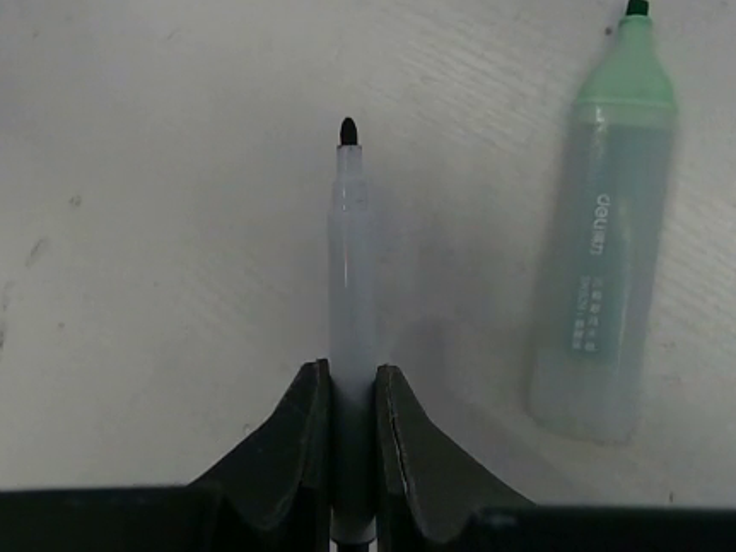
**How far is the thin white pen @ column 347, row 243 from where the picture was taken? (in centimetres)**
About 12.0 centimetres.

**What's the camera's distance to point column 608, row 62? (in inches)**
That's 6.1 inches.

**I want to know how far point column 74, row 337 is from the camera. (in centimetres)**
Roughly 21.3 centimetres from the viewpoint.

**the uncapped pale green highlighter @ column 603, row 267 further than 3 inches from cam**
yep

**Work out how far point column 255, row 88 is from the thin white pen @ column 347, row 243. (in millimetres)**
About 93 millimetres apart.

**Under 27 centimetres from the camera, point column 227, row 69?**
yep

